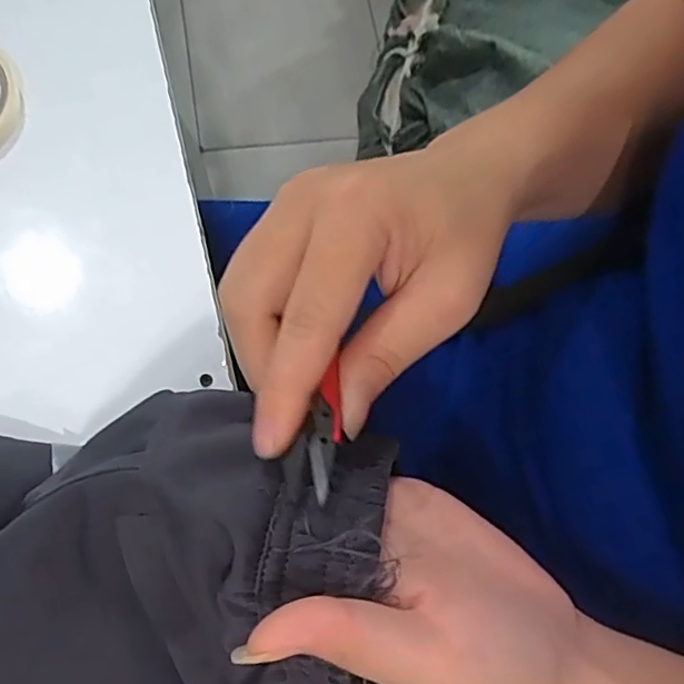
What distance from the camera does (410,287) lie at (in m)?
0.234

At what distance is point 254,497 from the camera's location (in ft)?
0.650

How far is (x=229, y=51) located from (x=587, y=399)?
1361 millimetres

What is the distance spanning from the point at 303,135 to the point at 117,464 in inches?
51.02

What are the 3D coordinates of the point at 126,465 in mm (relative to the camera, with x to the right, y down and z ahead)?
(-73, 42, 207)

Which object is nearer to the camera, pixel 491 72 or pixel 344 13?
pixel 491 72

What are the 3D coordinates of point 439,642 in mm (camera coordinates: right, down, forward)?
(28, 87, 182)

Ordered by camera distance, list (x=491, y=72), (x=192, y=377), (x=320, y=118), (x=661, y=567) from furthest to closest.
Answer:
(x=320, y=118)
(x=491, y=72)
(x=192, y=377)
(x=661, y=567)

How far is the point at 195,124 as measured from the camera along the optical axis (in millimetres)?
1334

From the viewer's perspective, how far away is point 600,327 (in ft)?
1.128

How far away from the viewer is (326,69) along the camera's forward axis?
4.867 ft

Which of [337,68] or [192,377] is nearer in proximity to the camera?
[192,377]

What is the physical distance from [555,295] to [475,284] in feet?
0.471

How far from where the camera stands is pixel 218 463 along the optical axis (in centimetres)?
20.7

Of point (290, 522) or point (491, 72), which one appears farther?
point (491, 72)

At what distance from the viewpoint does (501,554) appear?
0.779ft

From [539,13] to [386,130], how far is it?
23.5 centimetres

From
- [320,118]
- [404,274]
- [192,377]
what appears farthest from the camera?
[320,118]

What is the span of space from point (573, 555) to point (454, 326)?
0.455ft

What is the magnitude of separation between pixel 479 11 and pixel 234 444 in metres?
0.992

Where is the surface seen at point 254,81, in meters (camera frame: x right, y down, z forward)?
(-0.193, -0.509, 1.419)

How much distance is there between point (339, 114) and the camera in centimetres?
145.0

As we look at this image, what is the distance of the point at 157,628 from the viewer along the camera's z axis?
0.232 metres
